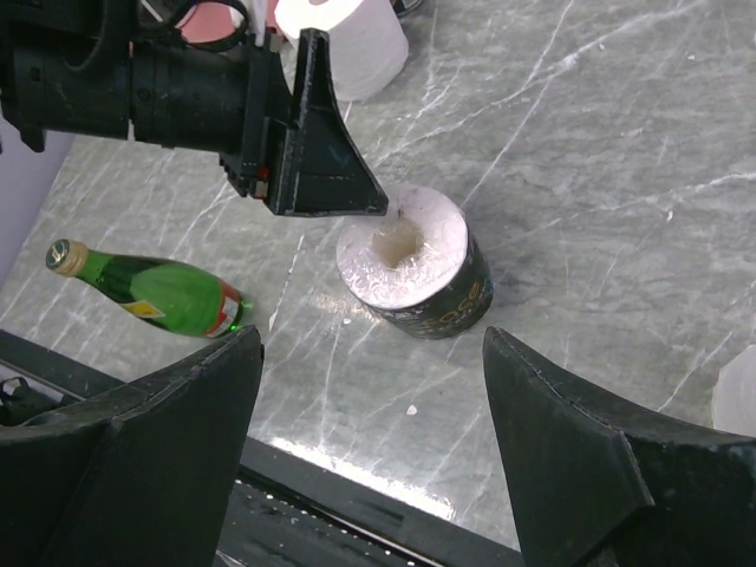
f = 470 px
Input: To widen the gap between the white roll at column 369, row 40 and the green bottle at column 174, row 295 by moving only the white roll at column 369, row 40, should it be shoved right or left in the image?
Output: right
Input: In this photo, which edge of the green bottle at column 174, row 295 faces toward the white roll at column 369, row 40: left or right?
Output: right
